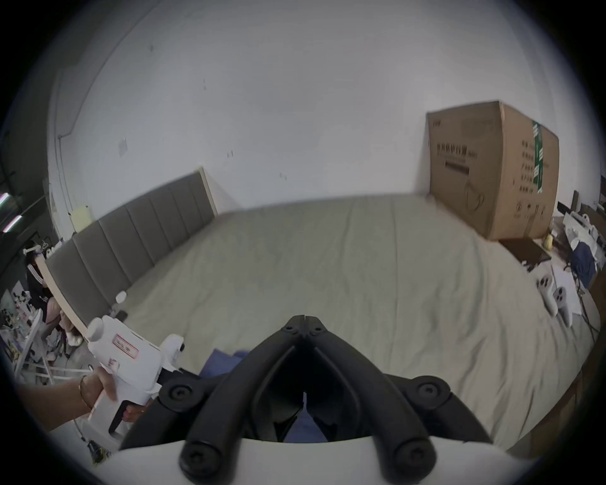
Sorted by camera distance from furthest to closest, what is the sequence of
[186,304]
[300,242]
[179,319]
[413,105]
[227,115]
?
[227,115], [413,105], [300,242], [186,304], [179,319]

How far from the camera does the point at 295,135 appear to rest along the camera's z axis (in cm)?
93.0

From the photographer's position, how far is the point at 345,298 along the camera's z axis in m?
0.380

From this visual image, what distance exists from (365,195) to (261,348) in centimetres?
105.8

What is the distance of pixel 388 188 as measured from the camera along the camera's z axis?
0.981 m

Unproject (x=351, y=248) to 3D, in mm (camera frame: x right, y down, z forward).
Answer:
(150, 19, 544)

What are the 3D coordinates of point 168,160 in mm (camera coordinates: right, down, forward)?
(-1132, -694, 1135)

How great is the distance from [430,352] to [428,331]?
0.045 metres

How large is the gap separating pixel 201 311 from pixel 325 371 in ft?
1.500

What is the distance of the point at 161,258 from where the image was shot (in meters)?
0.769

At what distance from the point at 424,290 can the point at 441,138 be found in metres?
0.841

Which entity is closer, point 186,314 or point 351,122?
point 186,314

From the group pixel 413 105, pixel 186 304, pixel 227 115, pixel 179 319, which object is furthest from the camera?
pixel 227 115

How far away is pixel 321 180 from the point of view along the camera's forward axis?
104.1 centimetres

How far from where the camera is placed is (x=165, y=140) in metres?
1.041

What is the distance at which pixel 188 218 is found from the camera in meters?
0.988

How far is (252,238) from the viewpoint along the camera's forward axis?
0.744 meters

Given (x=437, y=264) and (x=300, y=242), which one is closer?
(x=437, y=264)

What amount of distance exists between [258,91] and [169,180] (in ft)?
3.450

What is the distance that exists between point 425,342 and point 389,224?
1.603ft

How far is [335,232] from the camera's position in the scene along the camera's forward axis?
661 mm

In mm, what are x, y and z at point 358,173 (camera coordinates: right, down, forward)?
(328, -406, 977)

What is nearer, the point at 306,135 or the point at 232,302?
the point at 232,302
